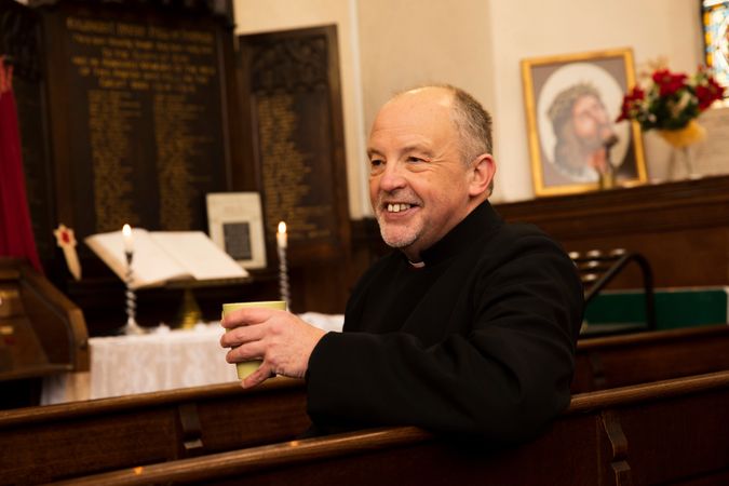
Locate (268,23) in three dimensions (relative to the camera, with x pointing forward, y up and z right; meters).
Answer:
(8.20, 1.69, -0.74)

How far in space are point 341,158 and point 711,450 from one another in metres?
5.16

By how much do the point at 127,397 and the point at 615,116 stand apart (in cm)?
657

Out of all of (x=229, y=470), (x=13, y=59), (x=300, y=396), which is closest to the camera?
(x=229, y=470)

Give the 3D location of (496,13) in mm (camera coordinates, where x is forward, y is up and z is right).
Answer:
(8688, 1866, 1071)

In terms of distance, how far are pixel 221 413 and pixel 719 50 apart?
22.4ft

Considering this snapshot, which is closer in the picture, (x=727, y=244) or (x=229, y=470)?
(x=229, y=470)

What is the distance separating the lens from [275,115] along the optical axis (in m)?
7.66

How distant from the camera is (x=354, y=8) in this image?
28.0 ft

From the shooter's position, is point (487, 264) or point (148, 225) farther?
point (148, 225)

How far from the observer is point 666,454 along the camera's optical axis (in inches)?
98.1

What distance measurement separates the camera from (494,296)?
2133 mm

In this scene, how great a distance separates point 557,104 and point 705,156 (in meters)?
1.26

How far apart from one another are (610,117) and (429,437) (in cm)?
704

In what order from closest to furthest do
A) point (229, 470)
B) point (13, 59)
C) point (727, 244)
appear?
point (229, 470), point (13, 59), point (727, 244)

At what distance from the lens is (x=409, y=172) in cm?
243

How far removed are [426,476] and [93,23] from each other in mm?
5408

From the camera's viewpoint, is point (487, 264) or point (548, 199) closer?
point (487, 264)

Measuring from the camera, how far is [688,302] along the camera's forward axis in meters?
6.97

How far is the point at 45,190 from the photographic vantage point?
649 centimetres

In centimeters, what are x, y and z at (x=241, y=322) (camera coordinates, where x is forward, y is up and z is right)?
(203, -15, -23)

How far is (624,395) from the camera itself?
2336 millimetres

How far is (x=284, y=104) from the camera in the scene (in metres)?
7.65
